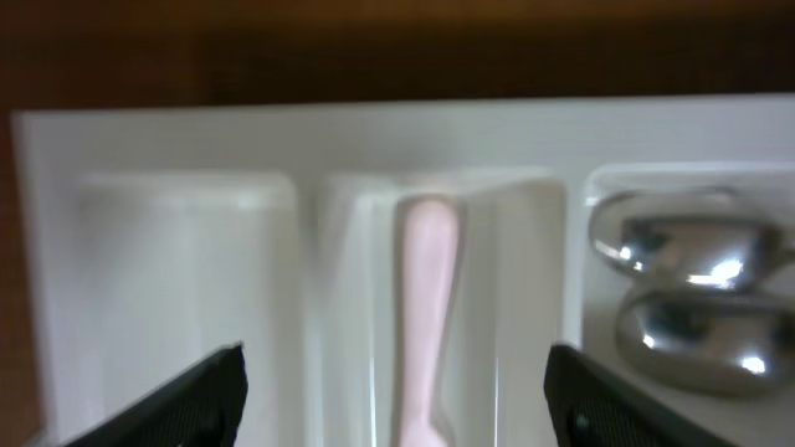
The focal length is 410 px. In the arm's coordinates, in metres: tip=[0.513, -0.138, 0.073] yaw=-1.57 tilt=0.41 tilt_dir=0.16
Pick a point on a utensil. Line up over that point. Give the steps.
Utensil: at (431, 221)
Going straight down, the gripper lands at: (408, 294)
Error right in the picture ≈ 0.009 m
Error up in the picture ≈ 0.031 m
Picture right, in the arm's axes = (cos(yaw), sin(yaw)) = (cos(-1.57), sin(-1.57)) = (0.001, -1.000)
Picture up, in the arm's axes = (-sin(yaw), cos(yaw)) = (1.000, 0.001)
Move = error right * picture right + error up * picture up = 0.009 * (0.001, -1.000) + 0.031 * (1.000, 0.001) = (0.031, -0.009) m
Target = tip + move = (0.513, -0.138) + (0.031, -0.009) = (0.544, -0.147) m
Length of the move = sqrt(0.031^2 + (-0.009)^2) = 0.032 m
Lined up before the move (within 0.02 m)? 0.032 >= 0.02, so no
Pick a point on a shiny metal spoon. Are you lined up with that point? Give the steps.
Shiny metal spoon: at (704, 340)
Going straight down, the gripper lands at: (408, 294)
Error right in the picture ≈ 0.118 m
Error up in the picture ≈ -0.015 m
Picture right, in the arm's axes = (cos(yaw), sin(yaw)) = (cos(-1.57), sin(-1.57)) = (0.001, -1.000)
Picture up, in the arm's axes = (-sin(yaw), cos(yaw)) = (1.000, 0.001)
Move = error right * picture right + error up * picture up = 0.118 * (0.001, -1.000) + (-0.015) * (1.000, 0.001) = (-0.015, -0.118) m
Target = tip + move = (0.513, -0.138) + (-0.015, -0.118) = (0.498, -0.256) m
Length of the move = sqrt((-0.015)^2 + (-0.118)^2) = 0.119 m
Lined up (within 0.02 m)? 0.119 >= 0.02, so no
